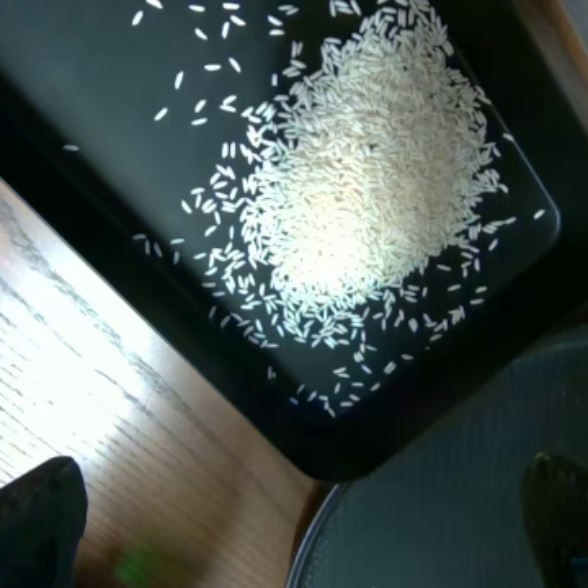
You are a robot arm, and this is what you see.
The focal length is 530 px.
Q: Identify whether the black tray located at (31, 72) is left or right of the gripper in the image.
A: Easy: left.
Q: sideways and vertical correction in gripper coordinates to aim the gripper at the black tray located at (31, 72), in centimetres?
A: The gripper should go 11.4 centimetres to the left and 5.9 centimetres up.
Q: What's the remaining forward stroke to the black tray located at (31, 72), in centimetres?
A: Around 16.4 centimetres to go.
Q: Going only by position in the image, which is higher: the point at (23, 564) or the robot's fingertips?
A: The robot's fingertips are higher in the image.
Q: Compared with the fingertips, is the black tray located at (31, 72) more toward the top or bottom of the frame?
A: The black tray located at (31, 72) is nearer the top of the frame than the fingertips.
